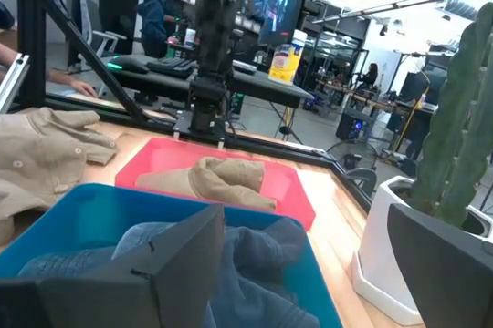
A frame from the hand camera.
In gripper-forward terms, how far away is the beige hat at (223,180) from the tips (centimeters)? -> 29.5 centimeters.
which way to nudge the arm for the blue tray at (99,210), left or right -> Left.
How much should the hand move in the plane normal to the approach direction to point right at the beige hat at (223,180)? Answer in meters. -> 0.096 meters to the left, 0.115 meters down.
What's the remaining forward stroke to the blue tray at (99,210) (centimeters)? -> 19.2 centimeters.
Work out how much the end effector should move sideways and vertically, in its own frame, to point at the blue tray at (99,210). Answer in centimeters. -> 21.5 centimeters to the left, 10.6 centimeters down.
